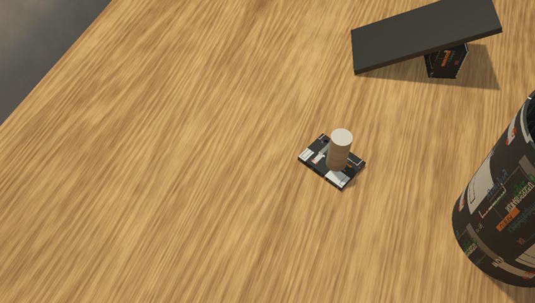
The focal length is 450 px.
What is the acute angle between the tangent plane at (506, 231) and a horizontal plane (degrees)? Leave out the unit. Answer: 90
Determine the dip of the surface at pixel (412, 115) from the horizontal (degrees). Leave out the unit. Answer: 0
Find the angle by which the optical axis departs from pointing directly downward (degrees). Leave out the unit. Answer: 35
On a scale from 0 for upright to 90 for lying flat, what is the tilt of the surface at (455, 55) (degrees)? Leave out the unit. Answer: 0
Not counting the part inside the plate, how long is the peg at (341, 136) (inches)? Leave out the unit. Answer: 2
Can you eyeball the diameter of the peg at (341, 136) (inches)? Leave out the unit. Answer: 1
